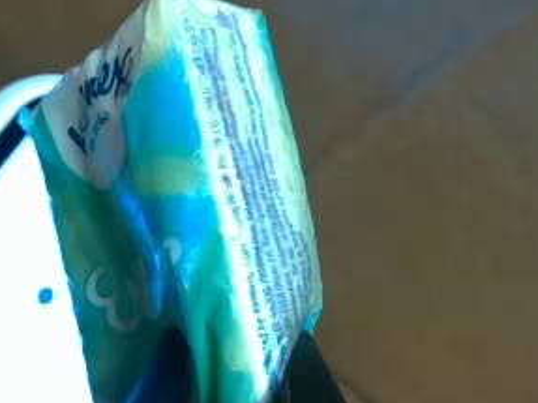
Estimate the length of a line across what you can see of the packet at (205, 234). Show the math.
Actual size ~ 4.1 cm
Edge pixels: (66, 270), (307, 208)
Apparent size = sqrt((307 - 66)**2 + (270 - 208)**2) = 249 px
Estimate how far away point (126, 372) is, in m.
0.093
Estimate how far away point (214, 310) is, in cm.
7.8
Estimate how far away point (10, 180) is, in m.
0.154
